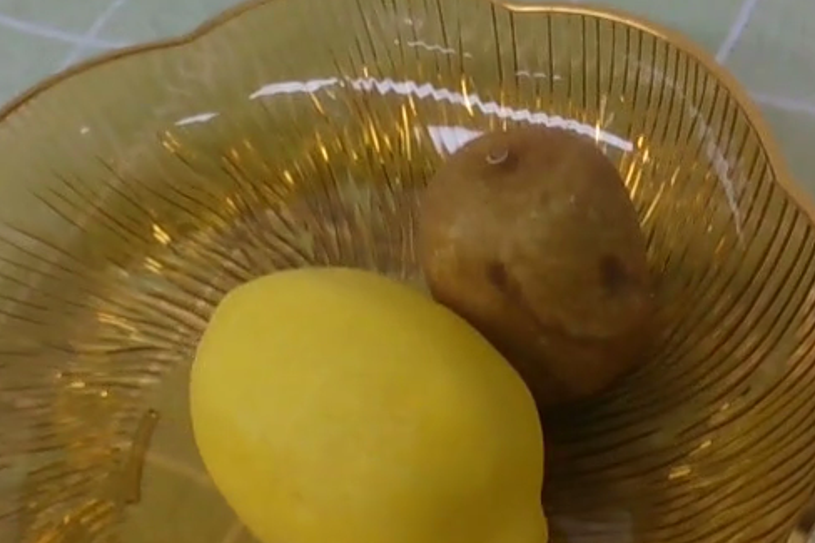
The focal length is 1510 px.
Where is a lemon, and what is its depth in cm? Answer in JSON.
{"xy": [369, 436], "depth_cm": 31.4}
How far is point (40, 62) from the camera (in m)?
0.465
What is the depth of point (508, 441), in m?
0.325
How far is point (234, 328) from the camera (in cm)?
34.0
